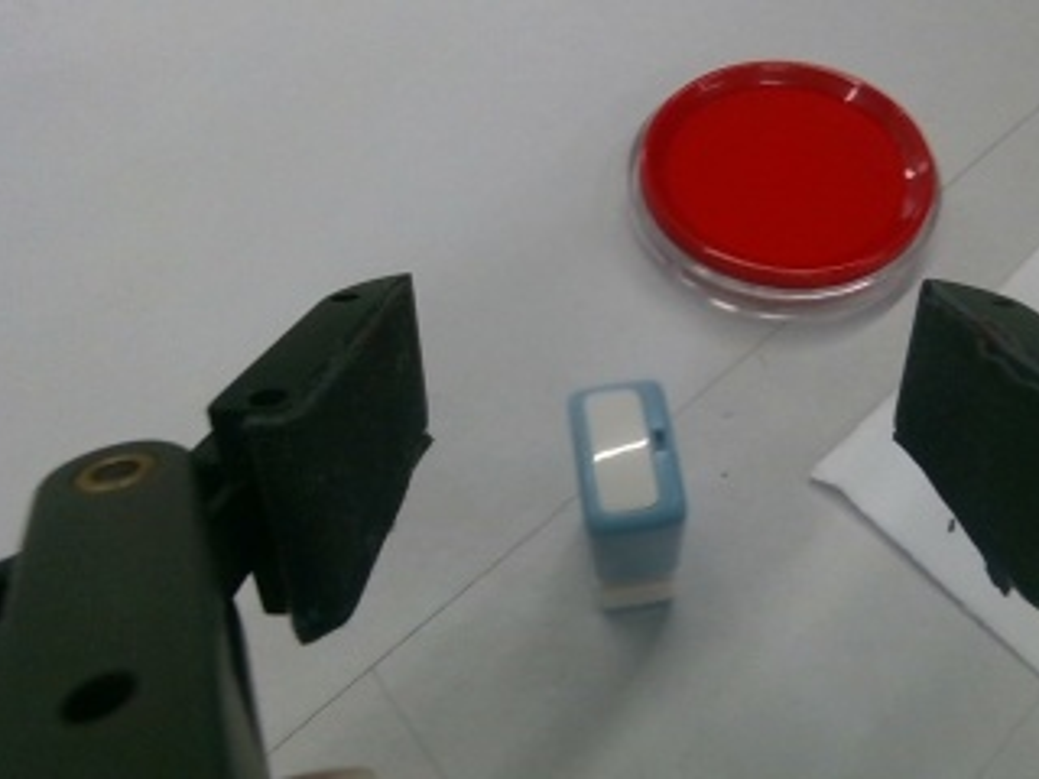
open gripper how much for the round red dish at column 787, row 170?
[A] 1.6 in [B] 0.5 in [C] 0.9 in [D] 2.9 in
[D] 2.9 in
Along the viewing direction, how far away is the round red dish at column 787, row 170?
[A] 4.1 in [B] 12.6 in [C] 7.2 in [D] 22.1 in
[C] 7.2 in
